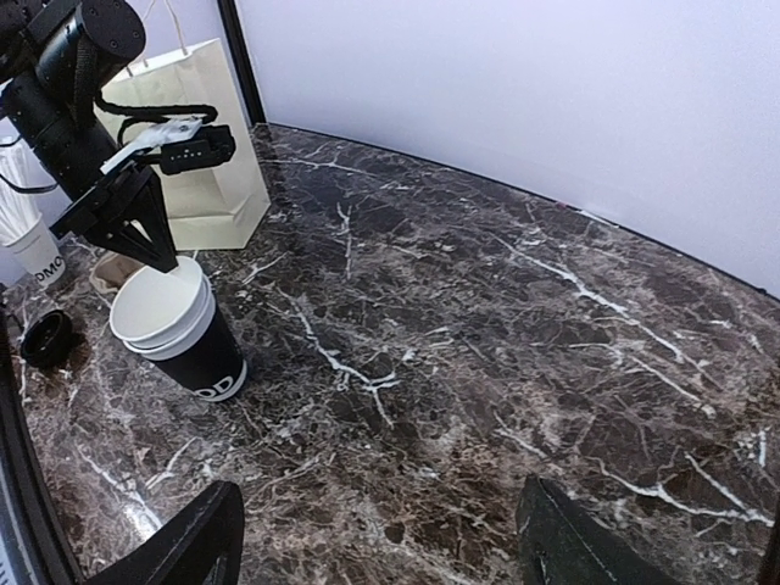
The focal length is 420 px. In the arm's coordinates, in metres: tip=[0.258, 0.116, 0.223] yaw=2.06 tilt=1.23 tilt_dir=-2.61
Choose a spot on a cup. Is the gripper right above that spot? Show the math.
Cup: pixel (172, 316)
Where the gripper would land: (419, 582)
Gap right in the picture ~ -0.179 m
Gap up in the picture ~ 0.175 m
Picture right, in the arm's axes = (cos(yaw), sin(yaw)) = (cos(2.06), sin(2.06)) = (-0.470, 0.883)
Picture up, in the arm's axes = (-sin(yaw), cos(yaw)) = (-0.883, -0.470)
Move = gap right * picture right + gap up * picture up = -0.179 * (-0.470, 0.883) + 0.175 * (-0.883, -0.470) = (-0.070, -0.240) m
Target = tip + move = (0.258, 0.116) + (-0.070, -0.240) = (0.188, -0.124) m
Length of the move = sqrt((-0.070)**2 + (-0.240)**2) = 0.250 m
Lined up (within 0.02 m)? 0.250 >= 0.02, so no
